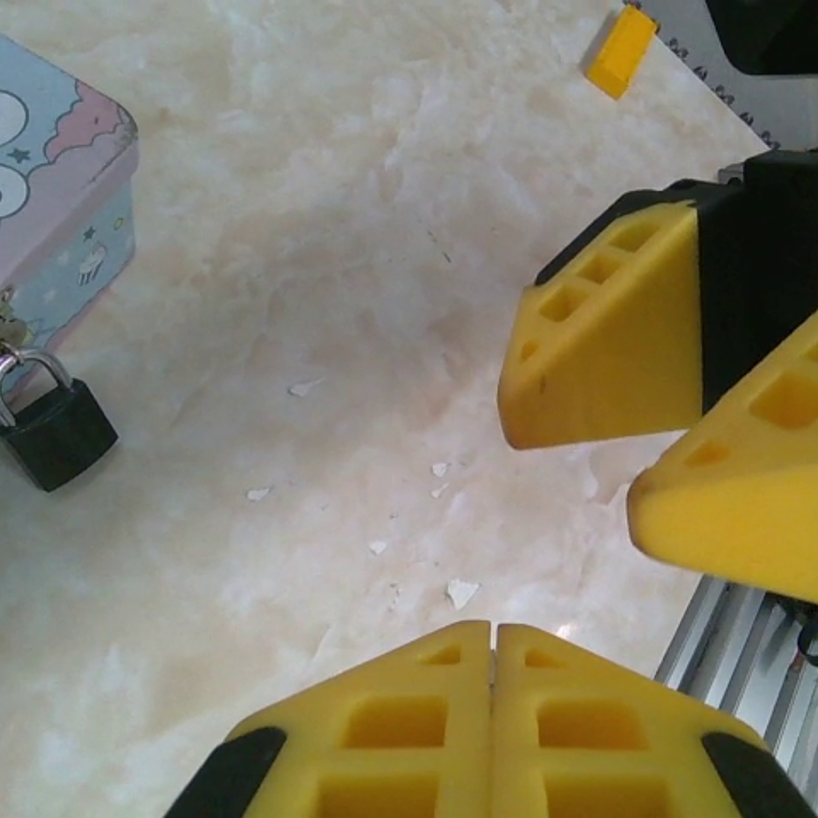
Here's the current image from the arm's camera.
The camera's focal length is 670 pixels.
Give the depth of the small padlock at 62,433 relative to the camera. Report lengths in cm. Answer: 23.3 cm
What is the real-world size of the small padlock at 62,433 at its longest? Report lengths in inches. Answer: 1.9 in
